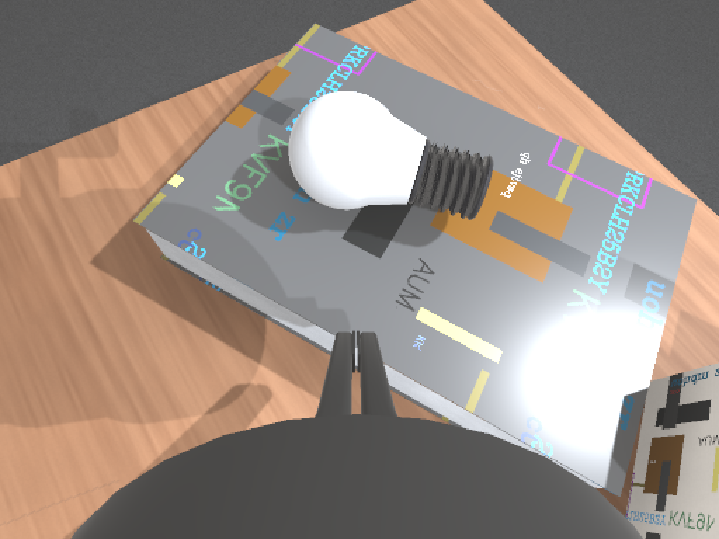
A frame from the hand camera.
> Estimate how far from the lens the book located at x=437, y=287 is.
17.7 centimetres
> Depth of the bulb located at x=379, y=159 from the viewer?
15.6 centimetres
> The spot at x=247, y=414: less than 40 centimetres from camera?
yes
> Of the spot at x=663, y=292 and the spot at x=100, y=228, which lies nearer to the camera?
the spot at x=663, y=292
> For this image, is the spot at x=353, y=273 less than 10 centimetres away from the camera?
no
